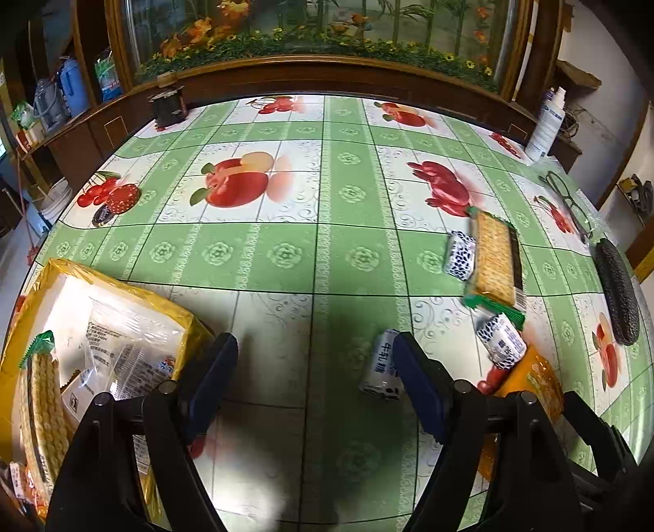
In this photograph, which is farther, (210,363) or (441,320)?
(441,320)

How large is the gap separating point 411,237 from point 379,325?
0.255 ft

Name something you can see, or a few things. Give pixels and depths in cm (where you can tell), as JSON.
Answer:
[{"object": "white nougat candy", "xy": [382, 368], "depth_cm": 11.4}, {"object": "cracker pack", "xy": [42, 404]}, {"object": "yellow box", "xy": [102, 310], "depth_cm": 10.3}, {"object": "small dark box", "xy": [167, 107], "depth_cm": 28.7}]

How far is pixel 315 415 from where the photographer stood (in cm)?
11.4

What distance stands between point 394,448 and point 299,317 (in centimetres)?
9.3

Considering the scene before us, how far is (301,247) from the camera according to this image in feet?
0.569

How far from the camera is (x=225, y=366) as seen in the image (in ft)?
0.310

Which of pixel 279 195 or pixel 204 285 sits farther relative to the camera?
pixel 279 195

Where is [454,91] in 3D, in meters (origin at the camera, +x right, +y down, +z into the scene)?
(0.614, -0.776, 0.773)

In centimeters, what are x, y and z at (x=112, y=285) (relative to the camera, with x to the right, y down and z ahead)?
(-10.9, 0.9, 10.4)

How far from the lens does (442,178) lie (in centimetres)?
23.1

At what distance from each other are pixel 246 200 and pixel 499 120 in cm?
135.0

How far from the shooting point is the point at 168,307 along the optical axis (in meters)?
0.097

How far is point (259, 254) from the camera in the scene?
169 mm

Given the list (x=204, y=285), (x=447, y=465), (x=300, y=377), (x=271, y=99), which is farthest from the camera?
(x=271, y=99)

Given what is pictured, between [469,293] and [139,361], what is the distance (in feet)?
0.633

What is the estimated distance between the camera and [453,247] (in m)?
0.160

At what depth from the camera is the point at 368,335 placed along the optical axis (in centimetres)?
13.9
